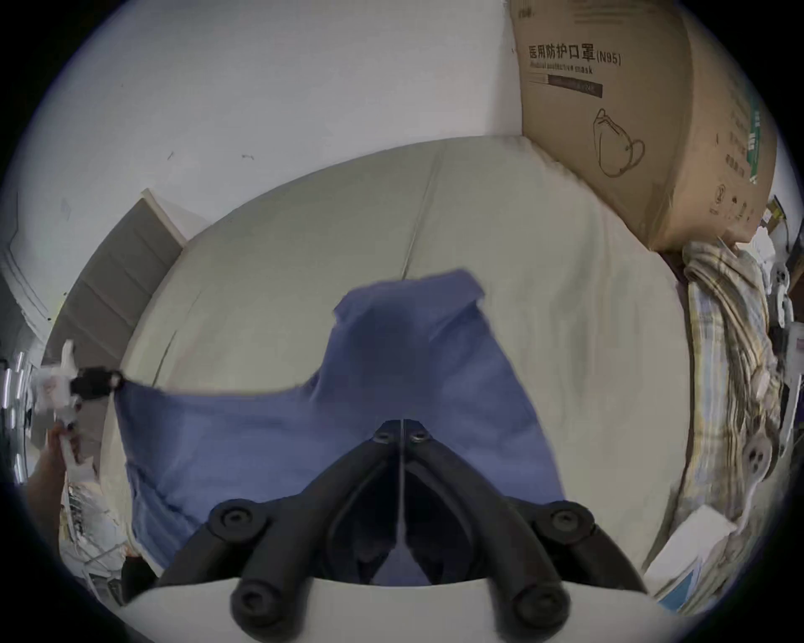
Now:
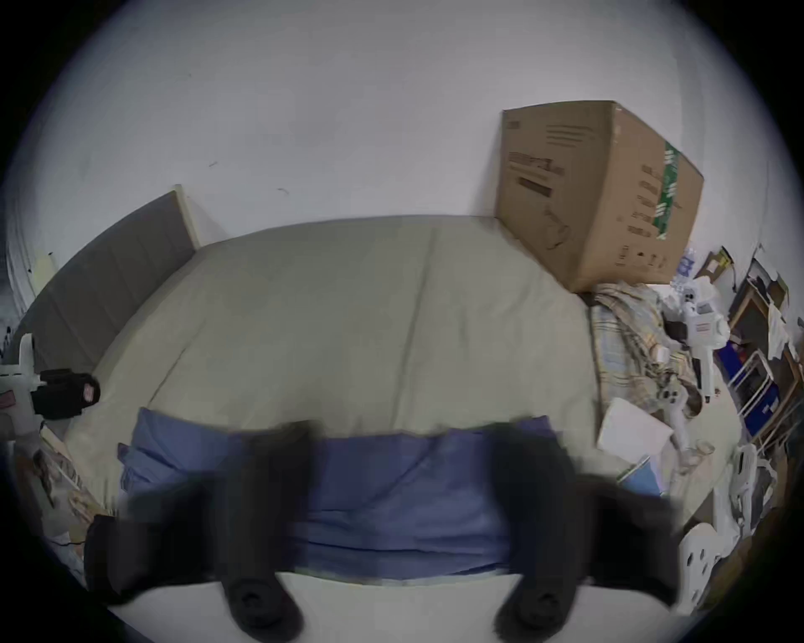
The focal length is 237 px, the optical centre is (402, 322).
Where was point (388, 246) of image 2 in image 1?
[367, 194]
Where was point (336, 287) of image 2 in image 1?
[285, 277]
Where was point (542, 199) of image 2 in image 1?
[589, 101]
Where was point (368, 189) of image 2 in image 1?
[345, 125]
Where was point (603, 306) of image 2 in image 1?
[703, 286]
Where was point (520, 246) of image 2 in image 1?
[566, 172]
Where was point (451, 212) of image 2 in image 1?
[463, 134]
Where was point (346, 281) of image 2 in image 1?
[298, 264]
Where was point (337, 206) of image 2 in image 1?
[314, 155]
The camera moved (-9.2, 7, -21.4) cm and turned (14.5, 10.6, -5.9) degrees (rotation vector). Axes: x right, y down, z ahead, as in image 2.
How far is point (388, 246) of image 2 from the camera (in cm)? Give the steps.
Match in image 1: (367, 194)
Lens distortion: too large to triangulate
Estimated depth: about 68.0 cm
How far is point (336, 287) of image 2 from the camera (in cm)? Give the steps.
Match in image 1: (285, 277)
Lens distortion: too large to triangulate
Estimated depth: about 52.5 cm
